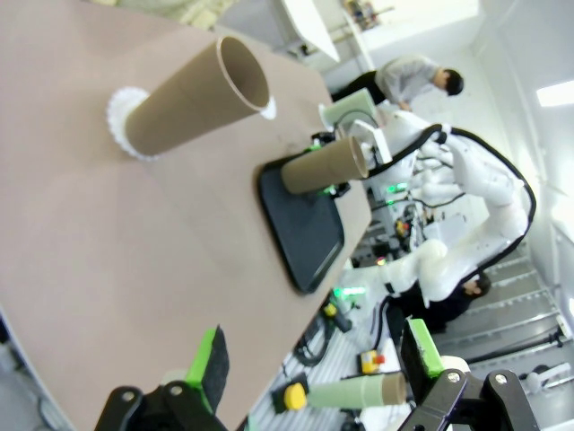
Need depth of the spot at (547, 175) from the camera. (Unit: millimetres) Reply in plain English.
Along the camera's viewing axis, the spot at (547, 175) is 3106 millimetres out.
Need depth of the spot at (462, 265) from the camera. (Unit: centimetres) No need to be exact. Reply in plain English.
In this image, the depth of the spot at (462, 265) is roughly 91 centimetres.
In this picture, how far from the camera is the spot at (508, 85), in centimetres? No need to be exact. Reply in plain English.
In camera coordinates, the spot at (508, 85) has a depth of 341 centimetres.
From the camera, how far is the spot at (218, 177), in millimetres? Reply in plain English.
The spot at (218, 177) is at a depth of 480 millimetres.
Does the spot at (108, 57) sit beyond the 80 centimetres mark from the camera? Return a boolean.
False
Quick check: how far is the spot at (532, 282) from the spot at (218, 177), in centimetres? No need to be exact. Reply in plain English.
The direct distance between the spot at (532, 282) and the spot at (218, 177) works out to 500 centimetres.
